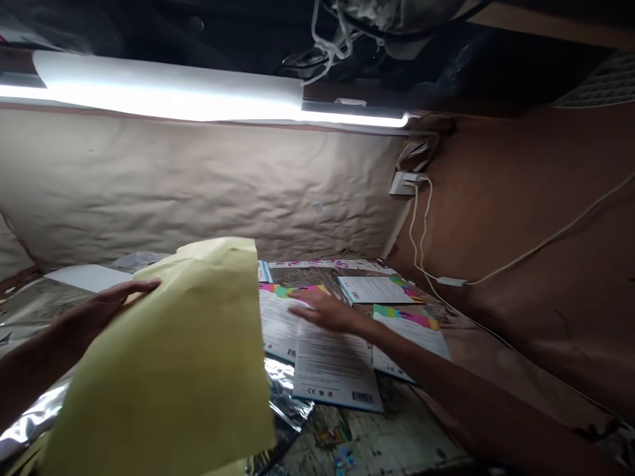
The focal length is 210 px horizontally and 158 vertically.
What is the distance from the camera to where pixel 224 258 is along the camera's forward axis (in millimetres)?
285

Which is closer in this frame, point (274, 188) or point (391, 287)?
point (274, 188)

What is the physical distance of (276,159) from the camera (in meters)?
0.540

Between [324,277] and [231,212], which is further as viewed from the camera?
[324,277]

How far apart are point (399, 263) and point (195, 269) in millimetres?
736

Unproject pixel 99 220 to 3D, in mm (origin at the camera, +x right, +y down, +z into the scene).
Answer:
(-601, -65, 454)

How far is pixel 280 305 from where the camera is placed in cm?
48.3

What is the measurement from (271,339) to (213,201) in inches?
18.90

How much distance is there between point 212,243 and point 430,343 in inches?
20.34

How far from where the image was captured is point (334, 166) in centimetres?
61.4

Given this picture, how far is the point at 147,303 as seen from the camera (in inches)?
8.14

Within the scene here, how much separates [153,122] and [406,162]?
70.2 cm

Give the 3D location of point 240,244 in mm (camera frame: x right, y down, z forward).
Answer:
(-125, 14, 317)

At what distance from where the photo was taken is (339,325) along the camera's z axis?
36.9cm

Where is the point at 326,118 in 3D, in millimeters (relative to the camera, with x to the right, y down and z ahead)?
(14, -285, 385)

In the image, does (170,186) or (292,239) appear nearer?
(170,186)

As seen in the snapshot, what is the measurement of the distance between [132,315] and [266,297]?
1.104 feet

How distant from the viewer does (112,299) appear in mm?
191

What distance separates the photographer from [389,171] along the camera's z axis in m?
0.696

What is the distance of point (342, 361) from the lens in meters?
0.396

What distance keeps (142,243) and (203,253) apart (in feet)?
1.508
